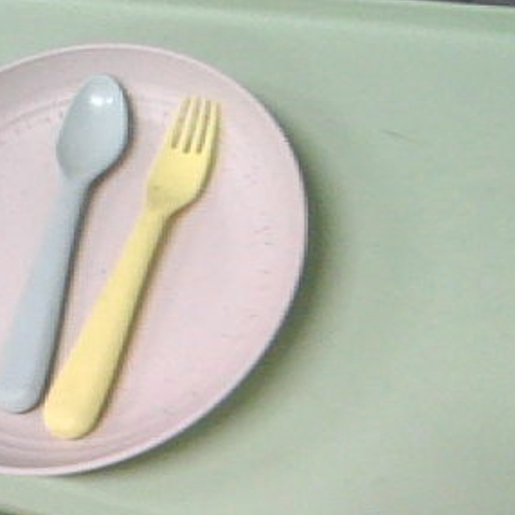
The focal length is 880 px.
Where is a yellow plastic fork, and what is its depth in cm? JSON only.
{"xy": [78, 397], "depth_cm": 35.2}
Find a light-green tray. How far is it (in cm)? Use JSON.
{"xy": [442, 123], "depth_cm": 38.7}
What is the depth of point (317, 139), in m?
0.397
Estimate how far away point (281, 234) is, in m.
0.373
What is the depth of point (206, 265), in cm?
38.0
